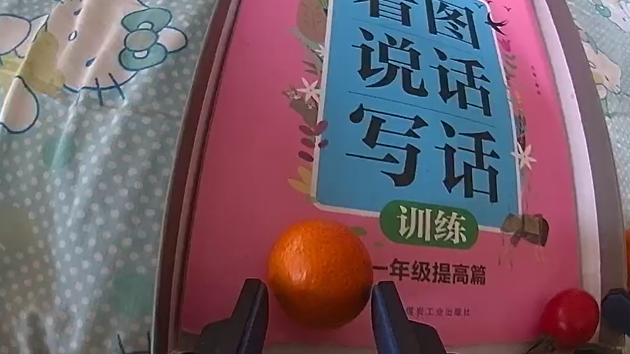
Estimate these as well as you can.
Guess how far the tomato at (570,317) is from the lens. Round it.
15 cm.
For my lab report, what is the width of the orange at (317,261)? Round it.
3 cm.
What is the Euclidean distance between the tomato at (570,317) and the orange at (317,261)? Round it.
13 cm.
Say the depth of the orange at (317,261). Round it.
12 cm.
